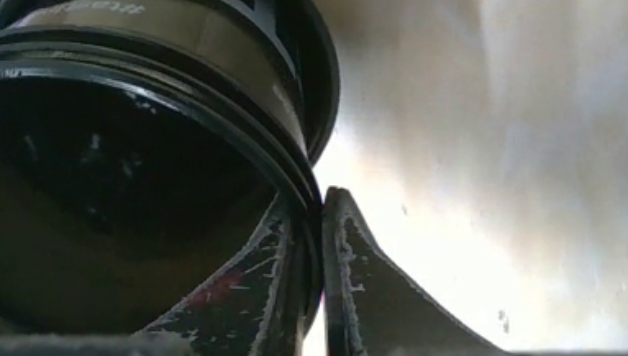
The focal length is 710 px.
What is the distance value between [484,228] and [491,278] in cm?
1.2

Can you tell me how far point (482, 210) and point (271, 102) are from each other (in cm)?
6.1

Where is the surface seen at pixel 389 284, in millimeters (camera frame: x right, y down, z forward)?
(10, 14, 96)

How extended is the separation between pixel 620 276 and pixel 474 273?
48mm

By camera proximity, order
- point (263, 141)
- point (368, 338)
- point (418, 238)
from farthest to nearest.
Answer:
point (418, 238) → point (263, 141) → point (368, 338)

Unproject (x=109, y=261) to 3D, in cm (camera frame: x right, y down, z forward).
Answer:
(-5.0, 2.0, 17.9)

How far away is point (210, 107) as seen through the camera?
0.12 metres

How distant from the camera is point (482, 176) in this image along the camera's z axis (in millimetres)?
166

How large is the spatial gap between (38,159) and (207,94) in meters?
0.07

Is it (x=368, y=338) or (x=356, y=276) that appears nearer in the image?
(x=368, y=338)

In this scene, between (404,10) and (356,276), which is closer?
(356,276)

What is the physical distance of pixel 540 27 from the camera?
0.450 feet

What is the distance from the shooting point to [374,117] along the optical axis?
8.11 inches

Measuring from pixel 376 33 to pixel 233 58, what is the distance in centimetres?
6.6

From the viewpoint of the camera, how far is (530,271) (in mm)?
158

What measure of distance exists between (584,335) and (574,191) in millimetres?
31

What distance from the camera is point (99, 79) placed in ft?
0.39

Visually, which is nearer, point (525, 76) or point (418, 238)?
point (525, 76)

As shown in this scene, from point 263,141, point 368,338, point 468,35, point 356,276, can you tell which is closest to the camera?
point 368,338

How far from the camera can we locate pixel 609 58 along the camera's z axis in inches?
4.87

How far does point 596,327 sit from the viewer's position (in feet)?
0.47

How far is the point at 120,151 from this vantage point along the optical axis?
0.18 meters

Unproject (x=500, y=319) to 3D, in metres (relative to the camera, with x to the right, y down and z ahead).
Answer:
(0.045, 0.034, 0.173)
